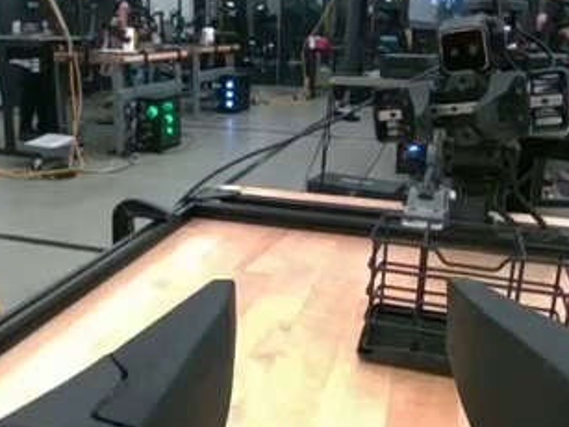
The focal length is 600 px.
estimated depth of the point at <227, 362>: 0.095 m
the point at <56, 318> z distance from camera: 0.538 m
the point at <256, 279> vs the point at <71, 39> closest: the point at <256, 279>
the point at <113, 45> camera depth: 4.989 m
proximity winner the point at <208, 205> vs the point at <47, 277>: the point at <208, 205>
